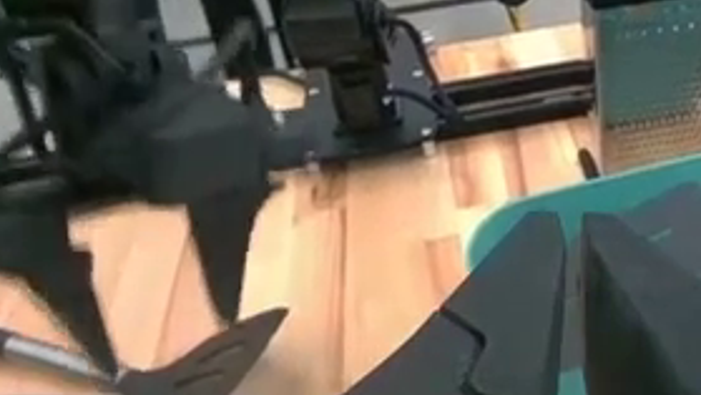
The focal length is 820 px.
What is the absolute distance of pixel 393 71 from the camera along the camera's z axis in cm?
78.4

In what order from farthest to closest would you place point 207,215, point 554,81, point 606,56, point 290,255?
point 554,81
point 290,255
point 606,56
point 207,215

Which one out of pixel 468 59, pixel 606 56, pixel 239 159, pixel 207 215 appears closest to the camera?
pixel 239 159

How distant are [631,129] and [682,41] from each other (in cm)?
8.4

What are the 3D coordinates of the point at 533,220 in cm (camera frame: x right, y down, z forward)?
(2.3, 0.3, 9.8)

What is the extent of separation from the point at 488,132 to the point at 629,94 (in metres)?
0.180

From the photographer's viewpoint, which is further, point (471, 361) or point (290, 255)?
point (290, 255)

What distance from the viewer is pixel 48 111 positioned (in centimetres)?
37.0

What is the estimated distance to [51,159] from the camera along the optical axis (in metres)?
0.377

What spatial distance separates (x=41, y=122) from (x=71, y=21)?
0.051 meters

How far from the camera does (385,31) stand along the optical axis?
0.722 metres

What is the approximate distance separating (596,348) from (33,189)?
12.52 inches

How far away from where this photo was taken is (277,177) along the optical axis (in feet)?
2.555

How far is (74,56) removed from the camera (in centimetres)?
35.3

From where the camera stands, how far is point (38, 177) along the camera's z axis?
1.234 ft

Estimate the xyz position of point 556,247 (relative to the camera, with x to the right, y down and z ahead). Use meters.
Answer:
(0.023, 0.006, 0.091)

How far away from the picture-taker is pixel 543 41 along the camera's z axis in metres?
0.853

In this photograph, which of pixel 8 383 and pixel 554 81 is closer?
pixel 8 383

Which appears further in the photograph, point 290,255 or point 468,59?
point 468,59

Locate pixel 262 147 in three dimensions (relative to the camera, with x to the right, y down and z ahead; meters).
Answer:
(-0.036, -0.022, 0.362)

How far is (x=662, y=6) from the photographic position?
0.553 metres

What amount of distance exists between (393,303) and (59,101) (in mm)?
319

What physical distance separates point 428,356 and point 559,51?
81.1 cm
